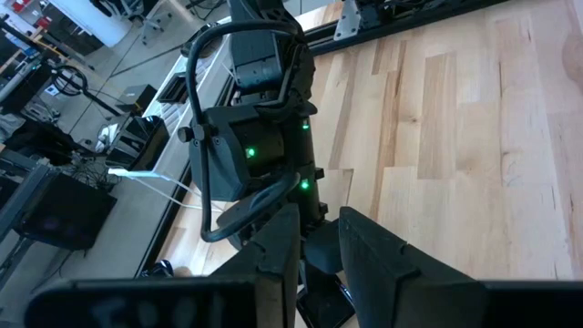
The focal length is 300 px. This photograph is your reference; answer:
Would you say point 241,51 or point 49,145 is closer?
point 241,51

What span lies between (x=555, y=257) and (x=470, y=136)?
15.5cm

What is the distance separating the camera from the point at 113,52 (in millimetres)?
4973

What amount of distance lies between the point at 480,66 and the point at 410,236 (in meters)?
0.260

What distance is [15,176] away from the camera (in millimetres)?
2485

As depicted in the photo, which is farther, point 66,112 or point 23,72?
point 66,112

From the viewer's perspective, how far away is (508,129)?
341 millimetres

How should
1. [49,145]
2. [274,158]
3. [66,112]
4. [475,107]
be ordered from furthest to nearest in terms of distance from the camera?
[66,112] → [49,145] → [475,107] → [274,158]

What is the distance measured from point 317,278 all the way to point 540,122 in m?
0.308

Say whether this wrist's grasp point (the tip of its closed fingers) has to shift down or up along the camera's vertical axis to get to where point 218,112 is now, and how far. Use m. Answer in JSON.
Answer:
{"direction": "up", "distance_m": 0.061}

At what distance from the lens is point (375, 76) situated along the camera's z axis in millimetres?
499

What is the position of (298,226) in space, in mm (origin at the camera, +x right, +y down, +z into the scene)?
(1, 18, 91)

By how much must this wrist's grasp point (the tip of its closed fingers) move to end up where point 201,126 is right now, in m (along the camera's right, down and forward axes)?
(-0.080, -0.050, 0.114)

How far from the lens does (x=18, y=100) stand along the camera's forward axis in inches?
102.04

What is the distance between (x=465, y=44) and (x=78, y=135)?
4.207 m

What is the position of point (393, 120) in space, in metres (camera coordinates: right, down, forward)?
(0.147, -0.067, 0.433)

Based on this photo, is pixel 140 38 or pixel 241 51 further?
pixel 140 38

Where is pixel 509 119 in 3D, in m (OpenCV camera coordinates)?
(0.256, -0.056, 0.346)

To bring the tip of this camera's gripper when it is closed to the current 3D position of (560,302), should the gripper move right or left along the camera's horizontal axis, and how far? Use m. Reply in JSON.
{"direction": "right", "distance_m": 0.023}

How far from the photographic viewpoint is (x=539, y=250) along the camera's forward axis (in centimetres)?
27.1

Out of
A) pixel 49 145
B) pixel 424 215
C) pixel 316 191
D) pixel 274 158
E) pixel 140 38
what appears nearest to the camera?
pixel 274 158

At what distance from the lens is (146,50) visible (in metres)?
4.119

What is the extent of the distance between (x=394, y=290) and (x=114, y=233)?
107.48 inches

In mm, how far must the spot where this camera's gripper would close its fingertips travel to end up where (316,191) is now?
203

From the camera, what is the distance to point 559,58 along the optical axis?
352 millimetres

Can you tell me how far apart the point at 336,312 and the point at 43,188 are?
2.733 metres

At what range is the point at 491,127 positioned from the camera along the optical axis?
353mm
